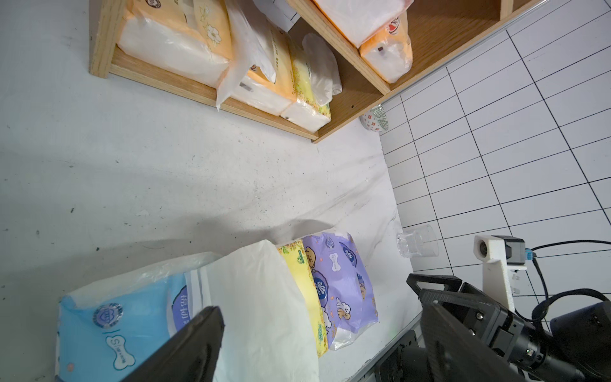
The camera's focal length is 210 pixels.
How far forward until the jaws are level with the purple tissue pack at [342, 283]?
136mm.
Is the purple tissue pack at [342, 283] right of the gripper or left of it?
Right.
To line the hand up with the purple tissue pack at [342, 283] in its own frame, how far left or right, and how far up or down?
Right: 38mm and down: 137mm.
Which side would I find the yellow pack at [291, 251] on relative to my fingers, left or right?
Left.
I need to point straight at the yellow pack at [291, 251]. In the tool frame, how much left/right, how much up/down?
Left: 25mm and down: 81mm.
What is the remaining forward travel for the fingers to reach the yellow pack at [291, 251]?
129mm.
